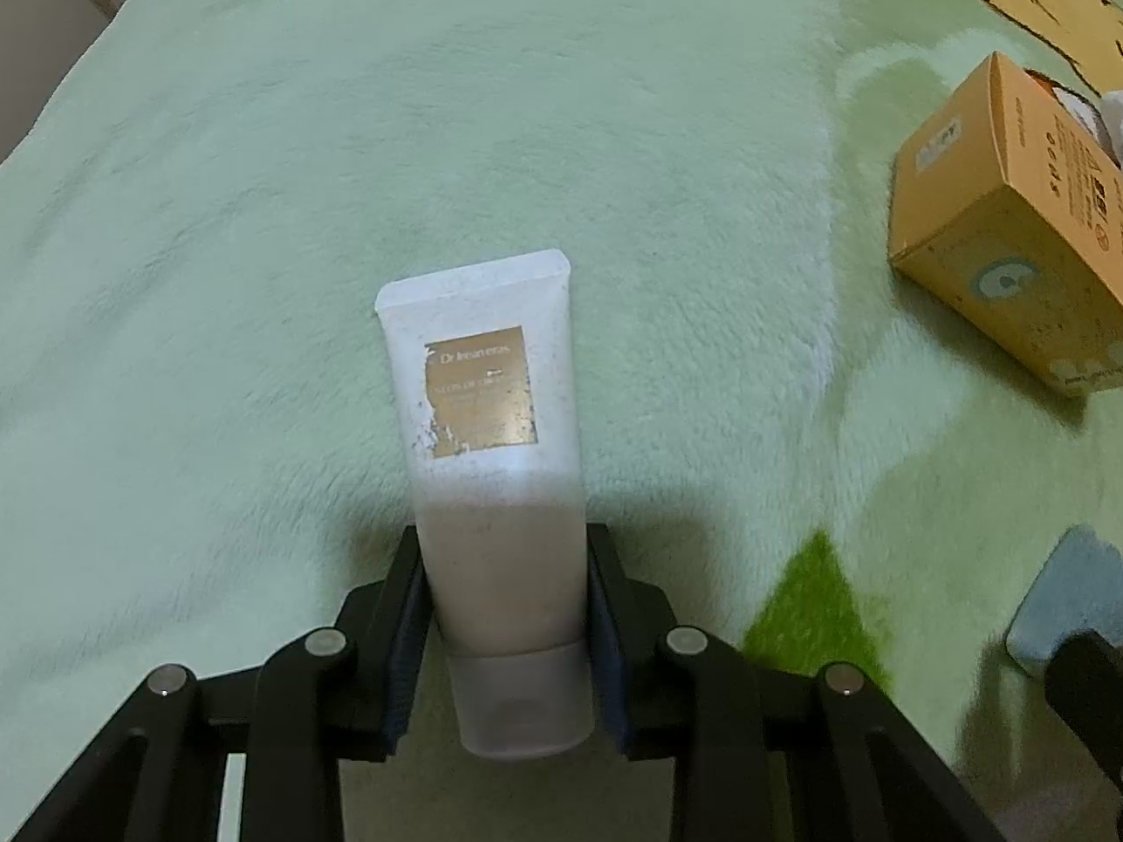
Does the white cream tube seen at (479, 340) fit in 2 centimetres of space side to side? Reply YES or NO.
NO
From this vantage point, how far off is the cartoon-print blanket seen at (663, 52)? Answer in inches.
5.2 inches
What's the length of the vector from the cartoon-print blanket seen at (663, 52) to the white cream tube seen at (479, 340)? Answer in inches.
4.3 inches
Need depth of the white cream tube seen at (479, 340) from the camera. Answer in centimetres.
10.9 centimetres
